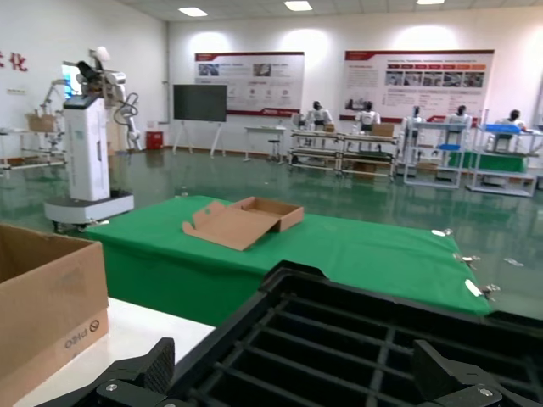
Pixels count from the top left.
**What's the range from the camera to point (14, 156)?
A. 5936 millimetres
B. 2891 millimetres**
A

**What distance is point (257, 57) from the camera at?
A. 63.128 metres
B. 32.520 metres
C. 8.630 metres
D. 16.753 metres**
C

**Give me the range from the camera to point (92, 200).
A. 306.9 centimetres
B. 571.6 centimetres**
A

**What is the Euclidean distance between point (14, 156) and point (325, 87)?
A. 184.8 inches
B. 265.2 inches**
B

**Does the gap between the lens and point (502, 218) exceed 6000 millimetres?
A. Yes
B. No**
B

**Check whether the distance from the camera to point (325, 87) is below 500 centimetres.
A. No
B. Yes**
A

